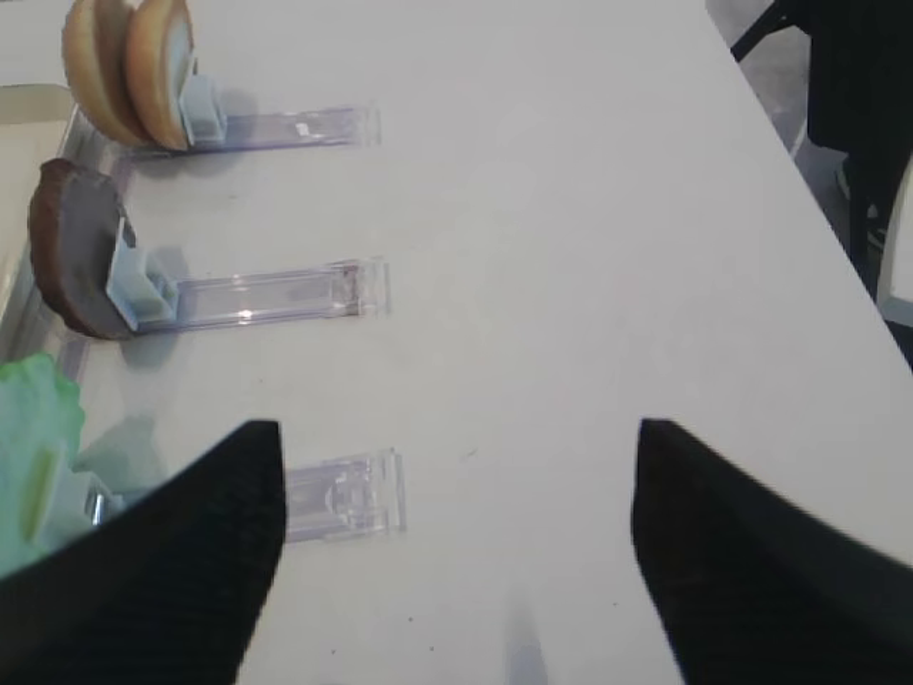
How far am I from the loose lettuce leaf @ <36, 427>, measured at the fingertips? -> Something like 23.4 cm.
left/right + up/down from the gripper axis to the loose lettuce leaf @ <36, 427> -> The gripper should go 16.9 cm to the left and 7.5 cm down.
